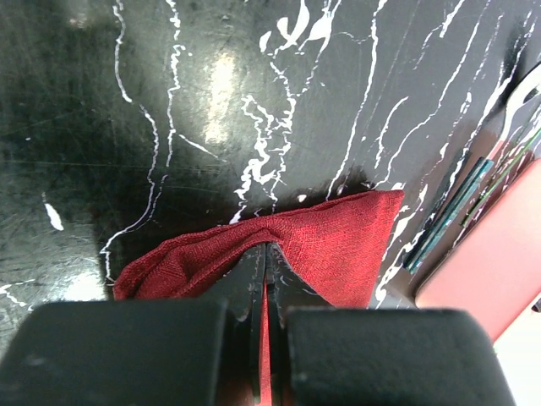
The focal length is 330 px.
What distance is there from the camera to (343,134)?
0.508ft

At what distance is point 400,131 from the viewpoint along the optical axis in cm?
18.0

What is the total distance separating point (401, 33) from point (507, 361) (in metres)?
0.70

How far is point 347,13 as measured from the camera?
0.12 metres

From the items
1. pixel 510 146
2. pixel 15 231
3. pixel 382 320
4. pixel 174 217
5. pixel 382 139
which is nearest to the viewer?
pixel 382 320

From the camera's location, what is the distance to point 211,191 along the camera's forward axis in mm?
128

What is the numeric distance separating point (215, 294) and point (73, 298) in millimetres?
66

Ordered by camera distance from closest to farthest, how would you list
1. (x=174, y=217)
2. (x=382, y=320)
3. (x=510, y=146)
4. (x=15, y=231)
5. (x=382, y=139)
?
(x=382, y=320) < (x=15, y=231) < (x=174, y=217) < (x=382, y=139) < (x=510, y=146)

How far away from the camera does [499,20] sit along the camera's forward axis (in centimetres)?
18.0

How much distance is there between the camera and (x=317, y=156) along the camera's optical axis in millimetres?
152

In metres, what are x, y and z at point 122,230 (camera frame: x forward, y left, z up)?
(0.114, 0.052, -0.008)

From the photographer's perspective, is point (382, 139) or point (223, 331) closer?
point (223, 331)

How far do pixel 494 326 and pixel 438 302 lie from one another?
5.3 centimetres

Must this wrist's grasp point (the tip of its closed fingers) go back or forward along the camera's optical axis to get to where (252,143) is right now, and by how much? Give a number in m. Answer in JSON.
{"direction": "back", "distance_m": 0.022}

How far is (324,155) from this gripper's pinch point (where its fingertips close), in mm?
51

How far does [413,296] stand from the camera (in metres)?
0.37

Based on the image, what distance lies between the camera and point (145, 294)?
123 mm

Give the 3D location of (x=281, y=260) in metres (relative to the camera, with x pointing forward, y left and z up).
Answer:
(0.117, -0.004, -0.019)

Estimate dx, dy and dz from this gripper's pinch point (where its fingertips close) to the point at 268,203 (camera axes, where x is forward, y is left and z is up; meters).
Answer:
(0.001, 0.000, 0.021)

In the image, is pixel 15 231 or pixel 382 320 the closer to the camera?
pixel 382 320

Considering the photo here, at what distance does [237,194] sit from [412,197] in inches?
5.89

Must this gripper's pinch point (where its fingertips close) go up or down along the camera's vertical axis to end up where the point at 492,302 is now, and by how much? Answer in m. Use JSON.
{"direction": "down", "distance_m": 0.073}

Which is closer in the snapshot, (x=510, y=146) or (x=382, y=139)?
(x=382, y=139)

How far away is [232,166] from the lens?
0.13 meters

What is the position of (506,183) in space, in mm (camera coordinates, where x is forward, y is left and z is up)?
(348, -251, 24)

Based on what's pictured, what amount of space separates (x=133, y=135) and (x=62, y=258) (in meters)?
0.05
